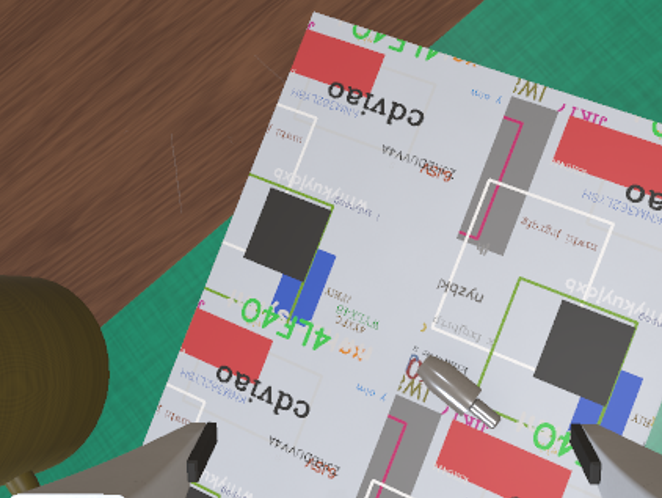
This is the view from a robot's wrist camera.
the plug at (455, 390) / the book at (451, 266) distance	4.4 centimetres
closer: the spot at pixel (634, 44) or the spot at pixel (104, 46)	the spot at pixel (634, 44)
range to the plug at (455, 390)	23.7 centimetres
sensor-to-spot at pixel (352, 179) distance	26.3 centimetres
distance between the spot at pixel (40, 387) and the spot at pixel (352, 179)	13.3 centimetres
